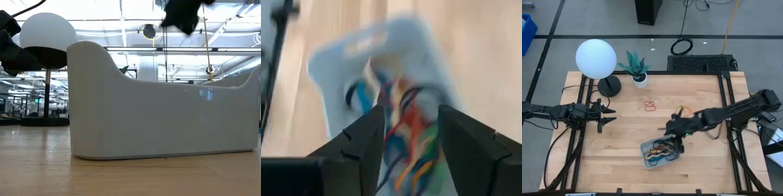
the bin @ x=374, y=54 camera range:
28.3 centimetres
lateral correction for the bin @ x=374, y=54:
3.0 centimetres to the left
